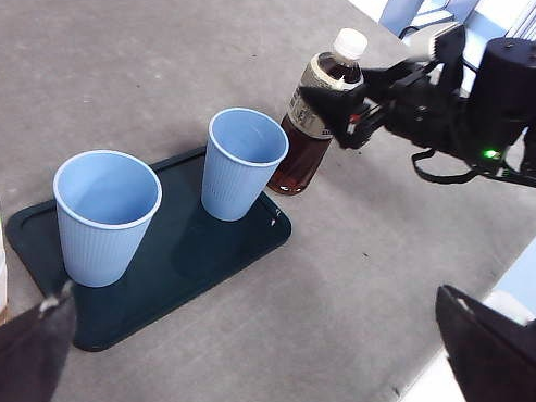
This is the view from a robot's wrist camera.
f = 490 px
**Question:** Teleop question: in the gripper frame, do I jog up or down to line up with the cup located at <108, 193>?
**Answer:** Down.

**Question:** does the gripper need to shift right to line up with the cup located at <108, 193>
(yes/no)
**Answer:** No.

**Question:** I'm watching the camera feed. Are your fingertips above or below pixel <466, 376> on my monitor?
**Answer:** Above.

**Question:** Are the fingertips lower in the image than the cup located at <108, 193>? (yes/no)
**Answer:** Yes.

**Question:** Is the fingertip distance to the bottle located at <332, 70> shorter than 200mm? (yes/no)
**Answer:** No.

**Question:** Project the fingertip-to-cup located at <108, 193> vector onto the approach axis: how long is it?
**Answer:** 310mm.

